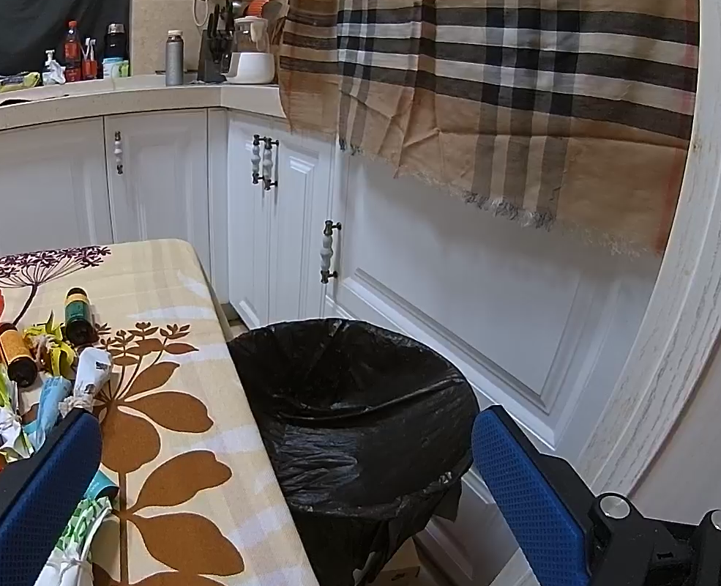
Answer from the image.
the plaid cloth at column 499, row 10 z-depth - 14.4 inches
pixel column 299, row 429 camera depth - 19.2 inches
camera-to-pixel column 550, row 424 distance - 19.4 inches
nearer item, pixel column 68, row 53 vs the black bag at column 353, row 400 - the black bag at column 353, row 400
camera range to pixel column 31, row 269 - 15.9 inches
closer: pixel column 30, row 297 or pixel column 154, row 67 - pixel column 30, row 297
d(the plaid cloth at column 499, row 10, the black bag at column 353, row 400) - 18.1 inches
